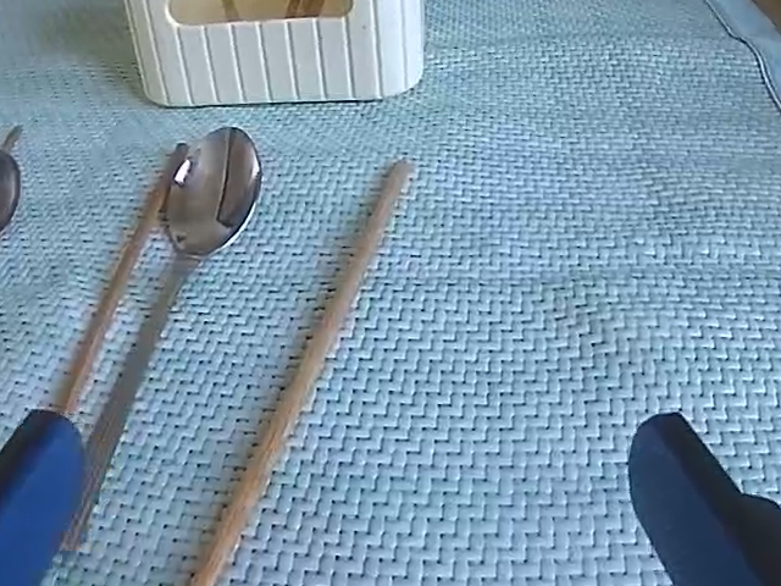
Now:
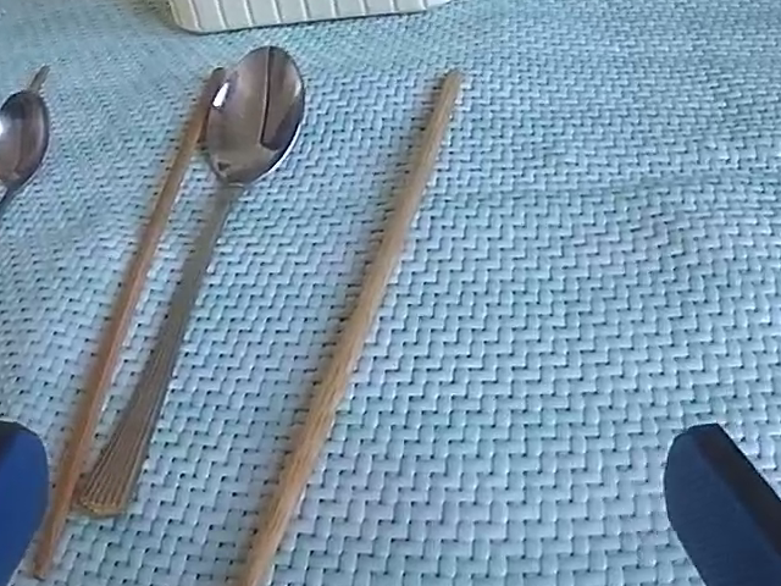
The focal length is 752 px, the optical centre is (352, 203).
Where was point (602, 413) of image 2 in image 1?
[515, 484]
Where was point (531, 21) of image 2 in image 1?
[480, 115]
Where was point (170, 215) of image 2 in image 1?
[129, 281]
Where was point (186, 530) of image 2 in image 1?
[129, 570]
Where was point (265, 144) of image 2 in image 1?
[221, 220]
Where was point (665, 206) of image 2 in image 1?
[589, 298]
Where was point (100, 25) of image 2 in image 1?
[73, 89]
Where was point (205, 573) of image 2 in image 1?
out of view
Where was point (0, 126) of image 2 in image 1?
out of view
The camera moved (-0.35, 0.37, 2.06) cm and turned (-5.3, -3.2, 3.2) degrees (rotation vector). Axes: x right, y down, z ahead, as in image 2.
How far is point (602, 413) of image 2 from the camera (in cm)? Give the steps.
Same point in image 1: (515, 484)
Lens distortion: too large to triangulate
Depth ≈ 18.5 cm
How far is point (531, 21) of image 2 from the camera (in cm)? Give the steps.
Same point in image 1: (480, 115)
Lens distortion: too large to triangulate
Depth ≈ 33.9 cm
